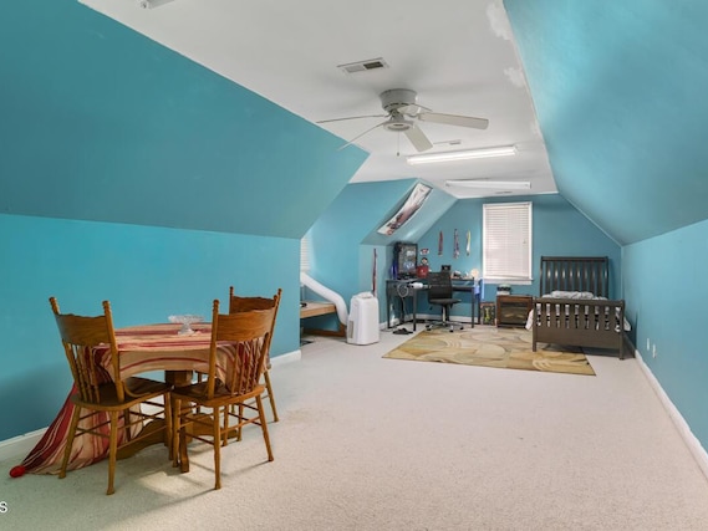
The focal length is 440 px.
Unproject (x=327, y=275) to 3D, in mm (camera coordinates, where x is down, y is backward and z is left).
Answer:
(175, -7812, 455)

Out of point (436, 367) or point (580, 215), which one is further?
point (580, 215)

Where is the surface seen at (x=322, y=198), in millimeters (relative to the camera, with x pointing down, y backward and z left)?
(-811, -5376, 373)

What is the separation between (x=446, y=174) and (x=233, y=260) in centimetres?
369

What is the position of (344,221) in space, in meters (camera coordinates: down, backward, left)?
(-0.74, -7.61, 0.17)

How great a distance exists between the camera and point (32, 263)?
9.95 feet

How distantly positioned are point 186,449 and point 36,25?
7.87ft

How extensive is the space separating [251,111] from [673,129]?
9.34 feet

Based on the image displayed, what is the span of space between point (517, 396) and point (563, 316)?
2.31m

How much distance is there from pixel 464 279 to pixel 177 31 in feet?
24.5

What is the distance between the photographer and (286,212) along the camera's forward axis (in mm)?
5072

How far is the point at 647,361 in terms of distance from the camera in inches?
192

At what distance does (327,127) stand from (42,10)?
8.42 feet

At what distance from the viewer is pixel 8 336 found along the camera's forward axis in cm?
293

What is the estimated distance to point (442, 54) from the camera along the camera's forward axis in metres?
2.88

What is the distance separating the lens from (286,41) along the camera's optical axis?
272cm

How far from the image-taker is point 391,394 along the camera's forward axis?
4.23 m

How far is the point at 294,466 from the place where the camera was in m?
2.78

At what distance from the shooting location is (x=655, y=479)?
2.59 meters

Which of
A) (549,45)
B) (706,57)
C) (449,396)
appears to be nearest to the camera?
(706,57)

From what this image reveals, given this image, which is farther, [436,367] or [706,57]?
[436,367]

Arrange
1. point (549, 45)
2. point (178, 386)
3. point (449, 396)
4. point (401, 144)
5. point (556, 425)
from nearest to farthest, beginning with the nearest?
point (549, 45) < point (178, 386) < point (556, 425) < point (449, 396) < point (401, 144)
